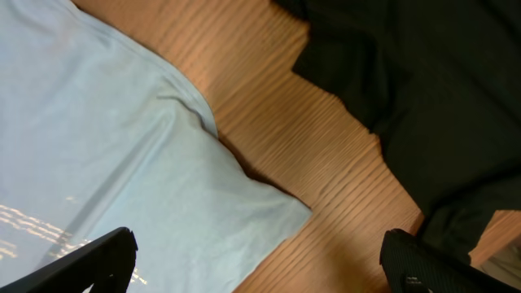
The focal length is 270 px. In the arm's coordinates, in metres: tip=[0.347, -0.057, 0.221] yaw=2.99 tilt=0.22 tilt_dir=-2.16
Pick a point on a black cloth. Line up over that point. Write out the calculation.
Black cloth: pixel (417, 59)
Spot straight below the gripper: (241, 131)
Error right in the picture: about 0.201 m
Error up in the picture: about 0.082 m
Picture right, in the arm's axes = (cos(yaw), sin(yaw)) = (cos(2.99), sin(2.99)) = (-0.989, 0.151)
Picture up, in the arm's axes = (-sin(yaw), cos(yaw)) = (-0.151, -0.989)
Move = error right * picture right + error up * picture up = 0.201 * (-0.989, 0.151) + 0.082 * (-0.151, -0.989) = (-0.211, -0.051) m
Goal = tip + move = (0.347, -0.057) + (-0.211, -0.051) = (0.136, -0.108) m
Distance to move = sqrt((-0.211)^2 + (-0.051)^2) = 0.217 m
Lined up before moving (within 0.02 m)? 0.217 >= 0.02, so no
